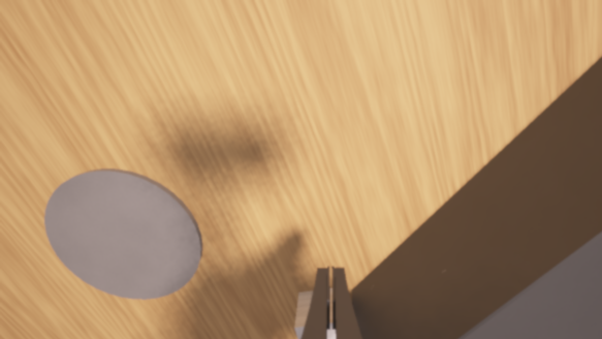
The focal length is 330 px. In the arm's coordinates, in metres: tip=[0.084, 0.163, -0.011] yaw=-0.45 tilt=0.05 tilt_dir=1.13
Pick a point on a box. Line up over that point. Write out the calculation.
Box: pixel (540, 242)
Spot straight below the gripper: (330, 197)
Offset right in the image ~ 0.081 m
Offset up in the image ~ 0.014 m (measured in the arm's xy plane; from this camera angle, the point appears below the landing spot)
Image right, in the arm's axes = (cos(yaw), sin(yaw)) = (cos(-0.45), sin(-0.45)) = (0.900, -0.435)
Image up, in the arm's axes = (-sin(yaw), cos(yaw)) = (0.435, 0.900)
Move = offset right * image right + offset up * image up = 0.081 * (0.900, -0.435) + 0.014 * (0.435, 0.900) = (0.079, -0.023) m
Target = tip + move = (0.084, 0.163) + (0.079, -0.023) = (0.163, 0.140) m
Distance to move = sqrt(0.079**2 + (-0.023)**2) = 0.082 m
Lined up to begin with (within 0.02 m)? 0.082 >= 0.02, so no
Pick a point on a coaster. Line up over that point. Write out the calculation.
Coaster: pixel (124, 234)
Spot straight below the gripper: (330, 197)
Offset right in the image ~ -0.124 m
Offset up in the image ~ -0.022 m
Image right, in the arm's axes = (cos(yaw), sin(yaw)) = (cos(-0.45), sin(-0.45)) = (0.900, -0.435)
Image up, in the arm's axes = (-sin(yaw), cos(yaw)) = (0.435, 0.900)
Move = offset right * image right + offset up * image up = -0.124 * (0.900, -0.435) + (-0.022) * (0.435, 0.900) = (-0.121, 0.034) m
Target = tip + move = (0.084, 0.163) + (-0.121, 0.034) = (-0.037, 0.197) m
Distance to move = sqrt((-0.121)**2 + 0.034**2) = 0.126 m
Lined up to begin with (within 0.02 m)? 0.126 >= 0.02, so no
